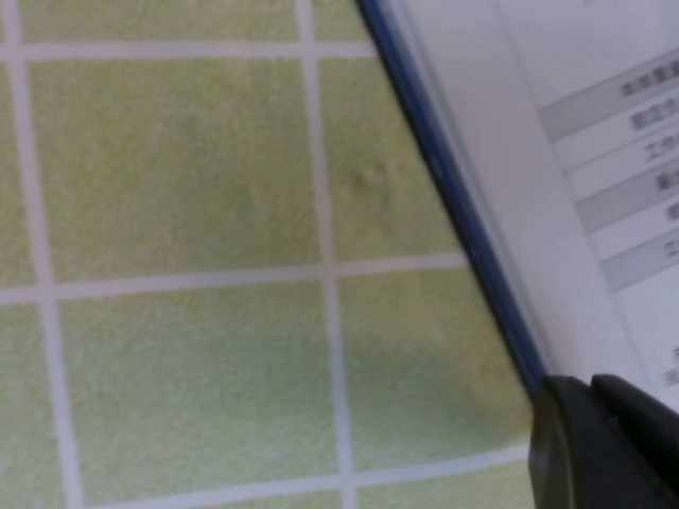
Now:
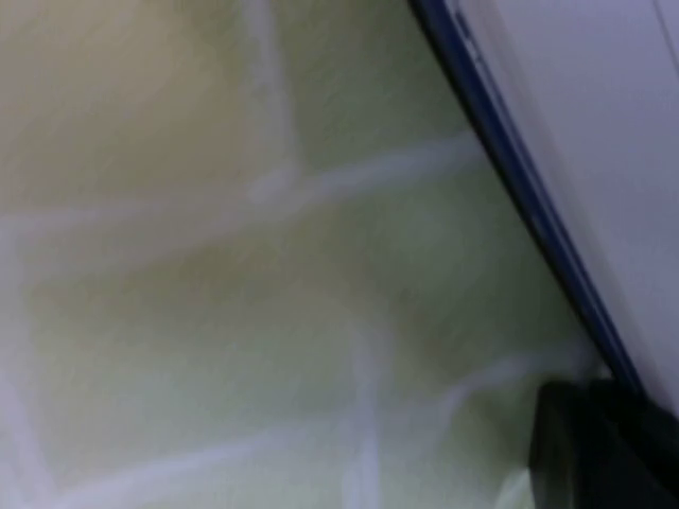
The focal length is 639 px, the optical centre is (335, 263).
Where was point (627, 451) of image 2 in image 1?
on the gripper
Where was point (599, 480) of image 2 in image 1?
on the gripper
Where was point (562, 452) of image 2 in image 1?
on the gripper
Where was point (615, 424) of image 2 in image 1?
on the gripper
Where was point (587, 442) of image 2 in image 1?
on the gripper
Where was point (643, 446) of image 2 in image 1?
on the gripper
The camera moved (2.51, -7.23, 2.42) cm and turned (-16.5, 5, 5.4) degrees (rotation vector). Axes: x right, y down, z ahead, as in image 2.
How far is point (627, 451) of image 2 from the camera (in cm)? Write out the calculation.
Same point in image 1: it moves with the camera, so can't triangulate
Estimated depth ≈ 8.5 cm
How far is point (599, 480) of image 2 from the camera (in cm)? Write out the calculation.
Same point in image 1: it moves with the camera, so can't triangulate
Estimated depth ≈ 7.8 cm
